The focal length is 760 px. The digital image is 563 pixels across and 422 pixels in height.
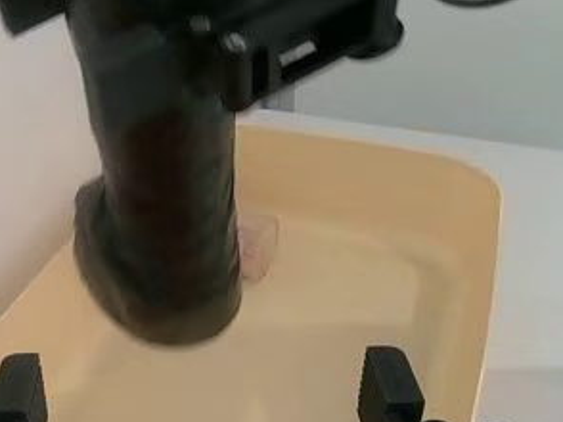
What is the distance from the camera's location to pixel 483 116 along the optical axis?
87.1cm

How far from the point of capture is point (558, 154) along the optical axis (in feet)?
2.455

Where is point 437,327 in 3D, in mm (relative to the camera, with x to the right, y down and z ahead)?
(99, 75, 496)

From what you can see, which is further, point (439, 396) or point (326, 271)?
point (326, 271)

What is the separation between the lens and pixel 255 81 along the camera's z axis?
0.163 meters

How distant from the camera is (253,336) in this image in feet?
1.680

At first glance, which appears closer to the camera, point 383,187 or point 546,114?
point 383,187

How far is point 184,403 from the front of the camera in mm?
451

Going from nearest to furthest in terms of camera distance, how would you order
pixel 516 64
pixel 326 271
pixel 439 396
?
pixel 439 396 < pixel 326 271 < pixel 516 64

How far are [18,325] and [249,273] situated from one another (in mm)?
206

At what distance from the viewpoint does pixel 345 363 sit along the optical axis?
49.2cm

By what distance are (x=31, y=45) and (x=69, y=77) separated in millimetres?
60

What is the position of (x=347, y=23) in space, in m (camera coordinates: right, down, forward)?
(0.014, -0.041, 0.174)

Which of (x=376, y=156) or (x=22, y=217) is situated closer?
(x=22, y=217)

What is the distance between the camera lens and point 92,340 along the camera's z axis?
1.595ft

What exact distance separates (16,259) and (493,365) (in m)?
0.311

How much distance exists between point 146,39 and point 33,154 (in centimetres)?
33.5

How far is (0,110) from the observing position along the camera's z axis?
1.409ft

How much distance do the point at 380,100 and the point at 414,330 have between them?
0.433m

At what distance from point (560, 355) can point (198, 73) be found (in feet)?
1.336

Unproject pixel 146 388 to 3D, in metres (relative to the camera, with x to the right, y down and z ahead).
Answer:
(-0.084, 0.111, 0.459)

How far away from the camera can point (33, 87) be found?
46.2 centimetres

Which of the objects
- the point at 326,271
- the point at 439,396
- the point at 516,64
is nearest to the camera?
the point at 439,396
